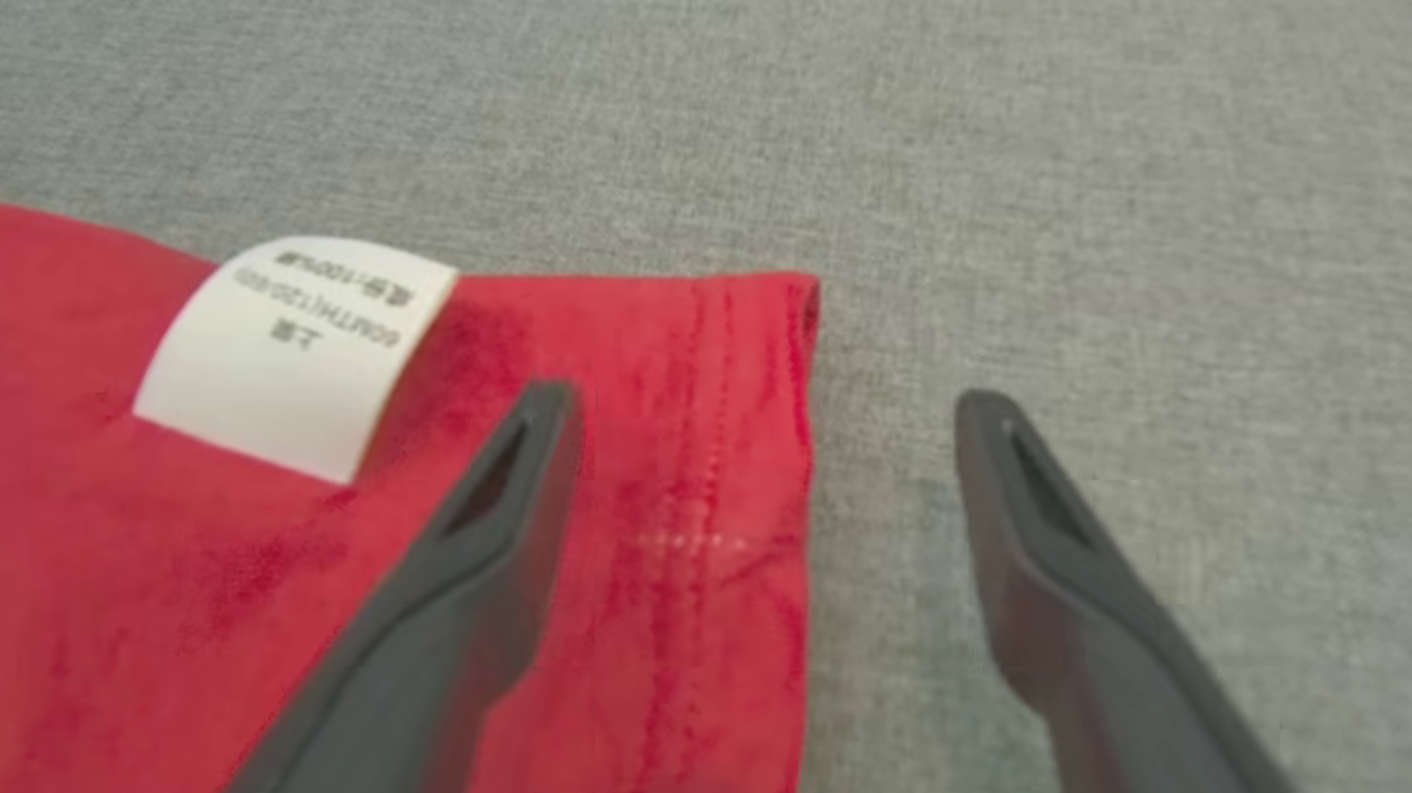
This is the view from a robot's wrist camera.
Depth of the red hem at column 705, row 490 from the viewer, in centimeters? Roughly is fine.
Its depth is about 12 cm.
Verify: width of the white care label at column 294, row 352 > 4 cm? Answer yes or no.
No
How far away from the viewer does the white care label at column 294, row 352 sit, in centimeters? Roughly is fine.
Somewhere near 11 cm.
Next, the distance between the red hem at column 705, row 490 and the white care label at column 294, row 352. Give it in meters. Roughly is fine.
That's roughly 0.05 m.
